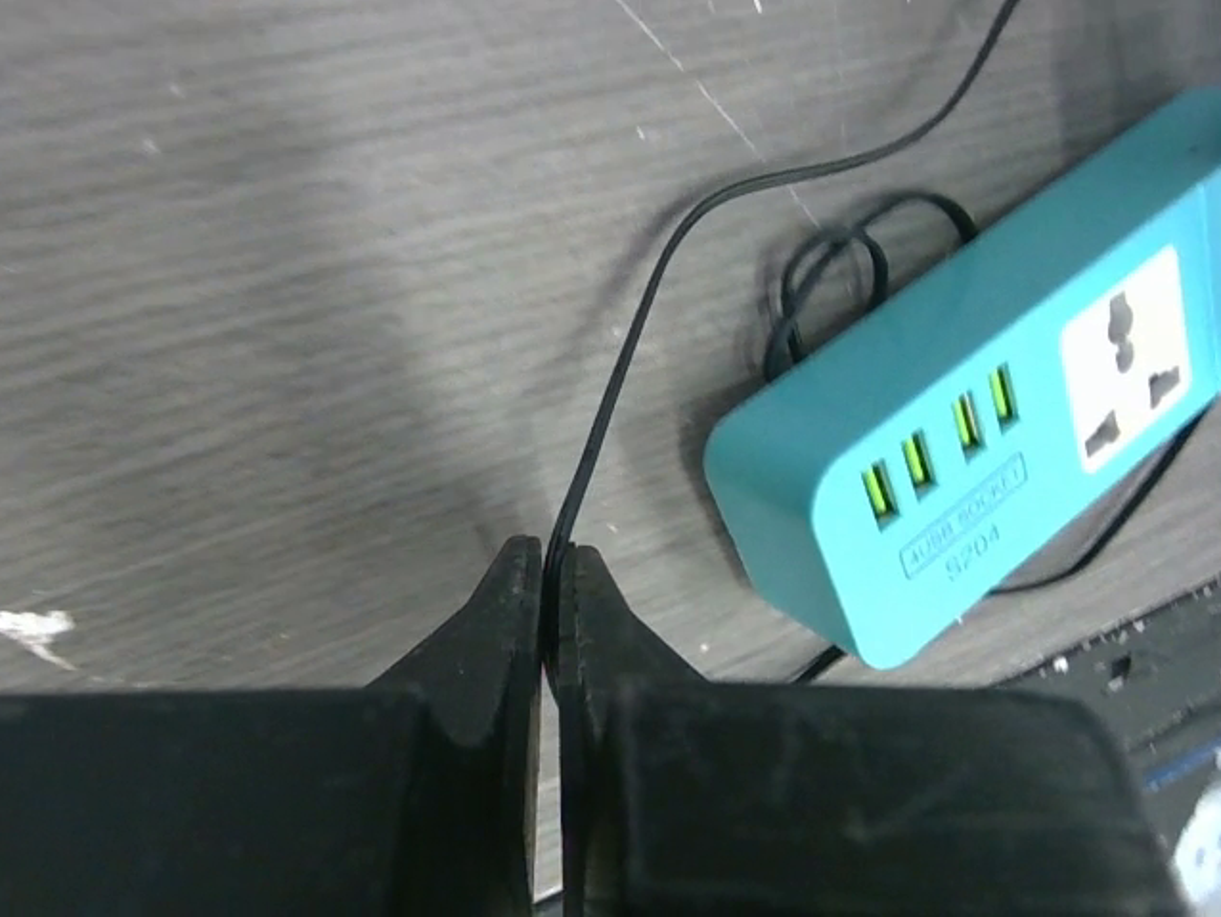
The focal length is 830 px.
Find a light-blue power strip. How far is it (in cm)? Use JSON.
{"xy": [934, 443], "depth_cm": 14.3}
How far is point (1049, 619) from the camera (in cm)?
22.4
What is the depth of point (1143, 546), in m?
0.230
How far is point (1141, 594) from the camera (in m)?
0.236
